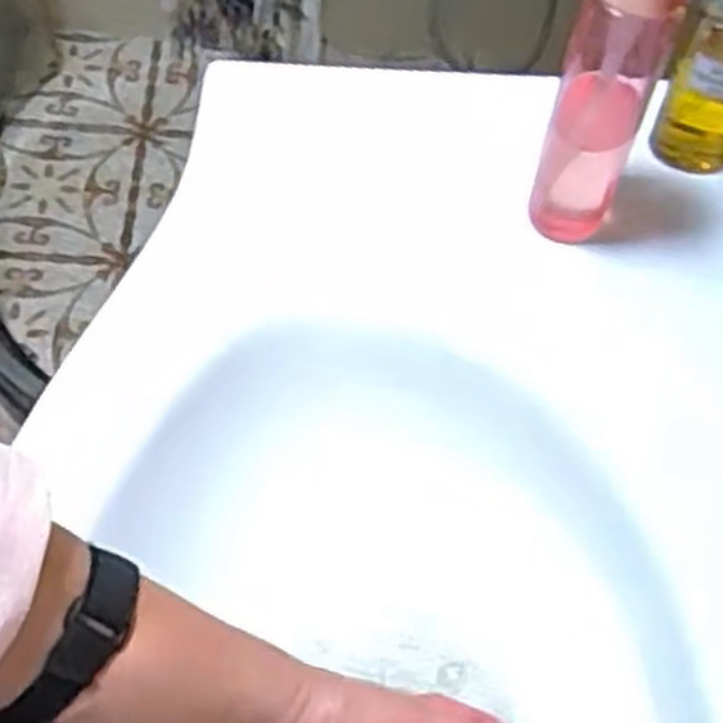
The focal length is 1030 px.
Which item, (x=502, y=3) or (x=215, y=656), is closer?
(x=215, y=656)

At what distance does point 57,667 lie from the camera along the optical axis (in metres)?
0.391

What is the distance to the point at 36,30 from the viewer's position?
79.81 inches

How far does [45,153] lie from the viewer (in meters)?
1.878

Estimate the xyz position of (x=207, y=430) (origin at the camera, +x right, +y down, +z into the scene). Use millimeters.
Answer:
(-91, 41, 609)

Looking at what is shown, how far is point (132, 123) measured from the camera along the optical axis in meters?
1.948

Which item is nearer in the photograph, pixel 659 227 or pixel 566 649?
pixel 566 649

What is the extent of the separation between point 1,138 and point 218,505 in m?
1.484

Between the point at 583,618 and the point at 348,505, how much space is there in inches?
5.92

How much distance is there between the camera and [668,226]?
67.5 cm

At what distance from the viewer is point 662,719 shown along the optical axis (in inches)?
22.36

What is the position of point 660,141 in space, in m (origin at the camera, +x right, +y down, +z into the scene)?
(0.207, -0.152, 0.709)

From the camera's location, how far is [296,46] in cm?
77.4

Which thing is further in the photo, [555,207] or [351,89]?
[351,89]

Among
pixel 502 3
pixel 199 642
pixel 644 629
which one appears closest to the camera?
pixel 199 642

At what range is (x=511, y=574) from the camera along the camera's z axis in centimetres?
60.9

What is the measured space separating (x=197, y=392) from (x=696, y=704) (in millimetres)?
328

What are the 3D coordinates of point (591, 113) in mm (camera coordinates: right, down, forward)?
(132, -142, 588)

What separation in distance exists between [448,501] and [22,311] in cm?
120.3

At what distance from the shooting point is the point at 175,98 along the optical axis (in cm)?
198.9

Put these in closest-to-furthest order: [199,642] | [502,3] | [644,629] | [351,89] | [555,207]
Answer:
1. [199,642]
2. [644,629]
3. [555,207]
4. [351,89]
5. [502,3]

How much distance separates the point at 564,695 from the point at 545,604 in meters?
0.051

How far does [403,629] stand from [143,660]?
0.732 ft
